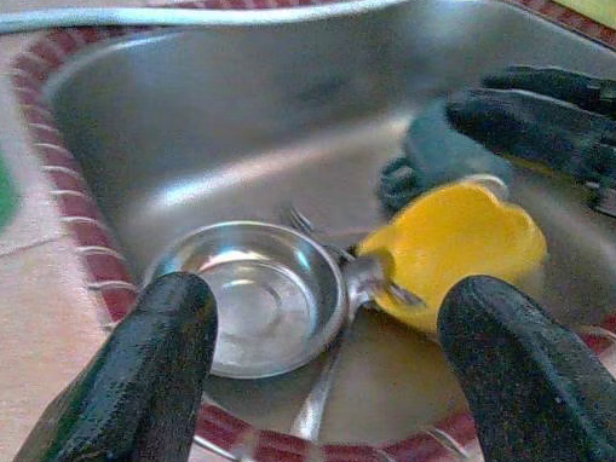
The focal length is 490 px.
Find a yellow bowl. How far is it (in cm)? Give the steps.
Pixel: (455, 234)
Edges: (396, 282), (523, 209)
Size in pixels = √((523 − 396)² + (282 − 209)²) = 146 px
True size ≈ 9.8 cm
Distance = focal length × true size ÷ size in pixels = 490 × 9.8 ÷ 146 = 32.9 cm
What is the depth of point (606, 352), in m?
0.17
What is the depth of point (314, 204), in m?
0.43
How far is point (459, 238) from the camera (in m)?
0.35
